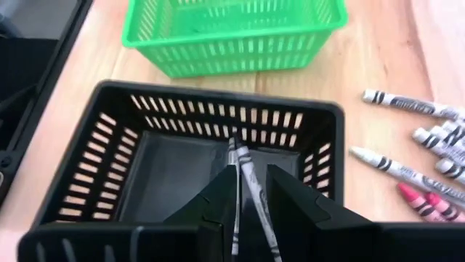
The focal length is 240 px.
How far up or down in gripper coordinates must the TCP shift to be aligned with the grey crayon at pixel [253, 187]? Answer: down 3.1 centimeters
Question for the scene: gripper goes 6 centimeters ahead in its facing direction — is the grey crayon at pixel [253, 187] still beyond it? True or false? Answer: false
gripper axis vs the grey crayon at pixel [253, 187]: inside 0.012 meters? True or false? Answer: false
